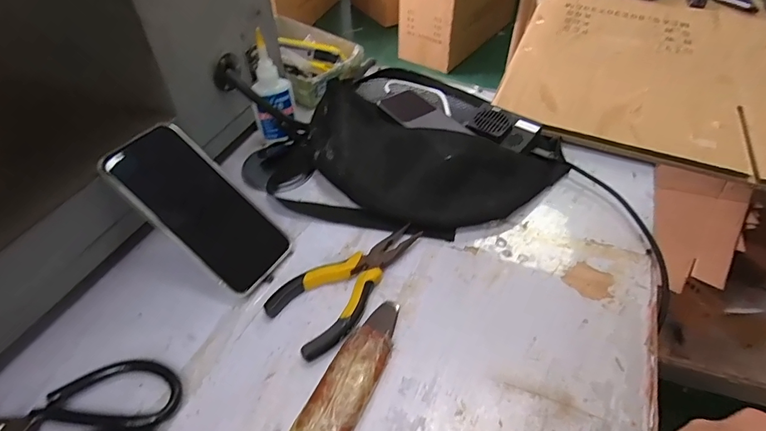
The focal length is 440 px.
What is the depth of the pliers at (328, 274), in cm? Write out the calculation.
Edges: (266, 314), (421, 232)
Physical size across the line of sight ≈ 15.5 cm
Size in the image = √((421 − 266)² + (314 − 232)²) = 175 px
Depth = focal length × physical size ÷ size in the image = 440 × 15.5 ÷ 175 = 39.0 cm
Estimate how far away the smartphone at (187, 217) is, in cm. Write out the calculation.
Edges: (127, 142), (270, 275)
Physical size across the line of sight ≈ 17.5 cm
Size in the image = √((270 − 127)² + (275 − 142)²) = 195 px
Depth = focal length × physical size ÷ size in the image = 440 × 17.5 ÷ 195 = 39.5 cm
